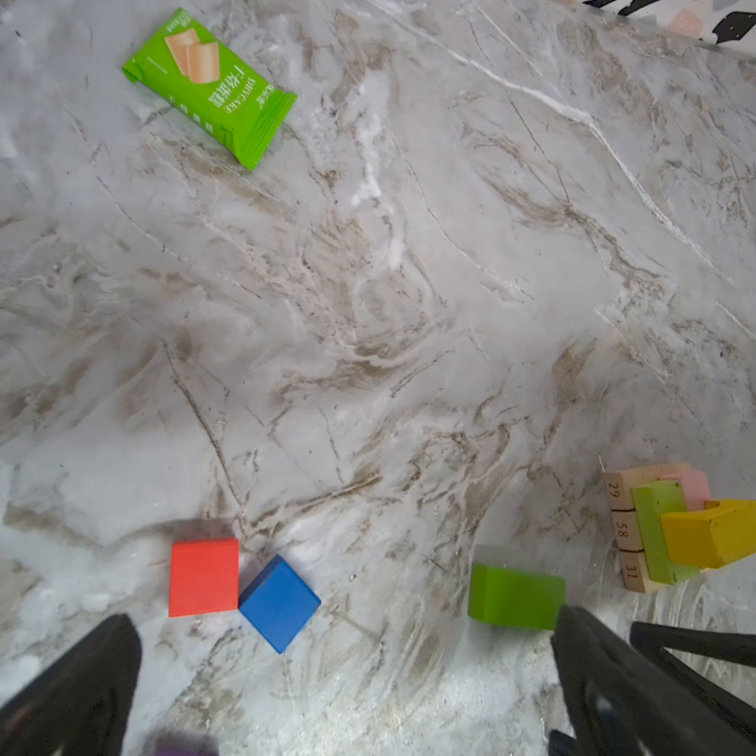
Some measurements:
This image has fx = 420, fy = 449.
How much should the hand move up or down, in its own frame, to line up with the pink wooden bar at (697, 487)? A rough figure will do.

The gripper's vertical error to the pink wooden bar at (697, 487), expressed in its own frame, is 10 centimeters down.

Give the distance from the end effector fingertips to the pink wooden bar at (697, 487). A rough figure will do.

Around 32 centimeters to the pink wooden bar at (697, 487).

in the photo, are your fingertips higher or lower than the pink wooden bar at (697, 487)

The fingertips are lower in the photo.

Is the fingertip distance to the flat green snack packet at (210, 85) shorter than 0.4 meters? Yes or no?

yes

